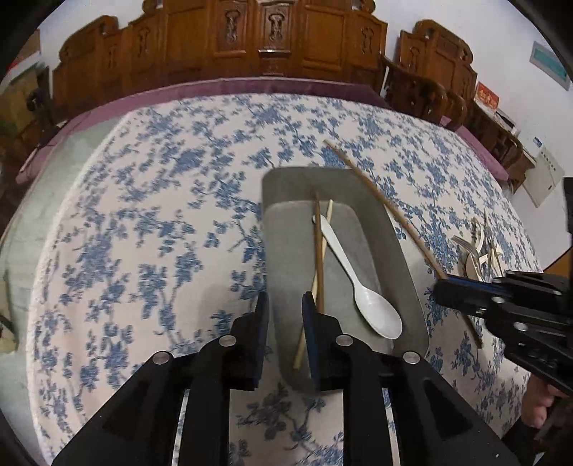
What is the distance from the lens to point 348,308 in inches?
7.94

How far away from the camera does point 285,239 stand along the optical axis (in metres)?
0.24

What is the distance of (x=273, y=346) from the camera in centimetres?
17.9

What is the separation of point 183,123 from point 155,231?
0.27m

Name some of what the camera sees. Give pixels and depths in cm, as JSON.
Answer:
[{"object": "dark brown chopstick", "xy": [318, 258], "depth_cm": 22.4}, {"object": "white plastic spoon", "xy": [372, 308], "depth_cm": 19.5}, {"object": "grey metal tray", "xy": [383, 248], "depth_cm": 21.6}, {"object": "pale chopstick", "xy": [299, 348], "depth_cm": 17.8}]

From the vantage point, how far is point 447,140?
1.589 ft

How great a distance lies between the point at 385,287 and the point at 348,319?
0.05m

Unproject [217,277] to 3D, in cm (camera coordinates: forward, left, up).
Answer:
(20.8, 6.8, -3.3)

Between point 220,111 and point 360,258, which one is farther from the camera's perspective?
point 220,111

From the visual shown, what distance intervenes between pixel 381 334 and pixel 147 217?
0.965 feet

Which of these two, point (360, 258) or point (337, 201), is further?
point (337, 201)

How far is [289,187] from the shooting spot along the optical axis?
0.24m

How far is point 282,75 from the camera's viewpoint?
880 mm

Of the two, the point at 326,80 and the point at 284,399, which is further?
the point at 326,80

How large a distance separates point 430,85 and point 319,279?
0.89 meters

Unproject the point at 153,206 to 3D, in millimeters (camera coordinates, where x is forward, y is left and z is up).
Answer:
(247, 172, 49)

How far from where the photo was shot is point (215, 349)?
7.3 centimetres

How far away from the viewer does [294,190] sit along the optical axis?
0.25 m
